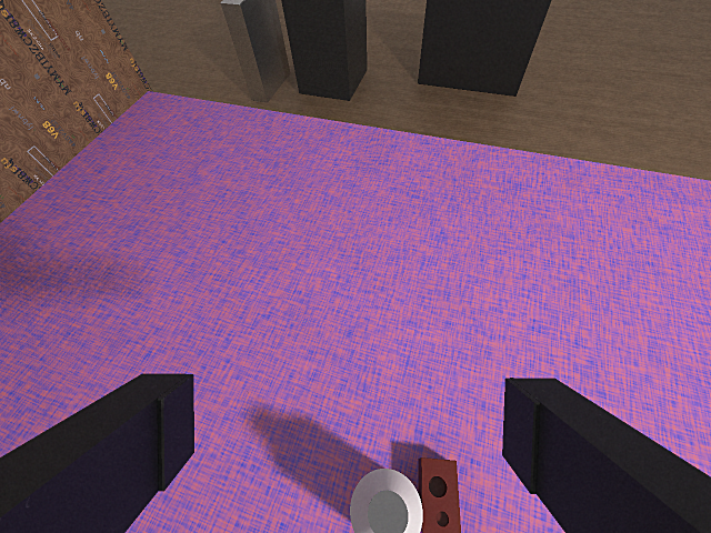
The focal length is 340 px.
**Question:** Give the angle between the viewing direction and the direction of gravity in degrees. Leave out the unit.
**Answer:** 33

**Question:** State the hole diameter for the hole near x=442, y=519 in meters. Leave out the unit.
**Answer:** 0.013

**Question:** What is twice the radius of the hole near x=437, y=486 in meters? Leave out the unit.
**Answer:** 0.019

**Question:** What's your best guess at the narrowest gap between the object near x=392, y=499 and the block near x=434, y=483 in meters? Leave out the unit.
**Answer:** 0.007

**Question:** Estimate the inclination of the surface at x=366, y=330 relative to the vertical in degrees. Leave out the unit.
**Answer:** 90

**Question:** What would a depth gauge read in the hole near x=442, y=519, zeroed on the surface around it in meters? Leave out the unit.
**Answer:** 0.006

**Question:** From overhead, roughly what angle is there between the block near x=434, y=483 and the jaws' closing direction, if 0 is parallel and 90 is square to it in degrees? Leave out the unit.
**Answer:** 86

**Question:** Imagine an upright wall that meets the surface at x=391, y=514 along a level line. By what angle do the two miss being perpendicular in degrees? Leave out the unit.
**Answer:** 0

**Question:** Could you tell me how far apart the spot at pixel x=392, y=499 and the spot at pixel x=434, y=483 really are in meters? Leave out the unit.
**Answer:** 0.134

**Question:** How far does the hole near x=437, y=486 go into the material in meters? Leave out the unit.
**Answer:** 0.015

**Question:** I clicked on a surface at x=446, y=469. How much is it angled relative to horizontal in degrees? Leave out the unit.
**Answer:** 0

